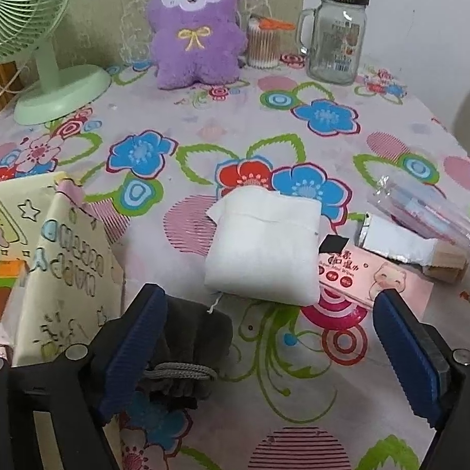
Input: Tell me the width of the white towel at 265,252 in the real world.
Output: That'd be about 0.071 m.
Input: The white towel at 265,252 or the grey pouch at 187,339, farther from camera?
Output: That would be the white towel.
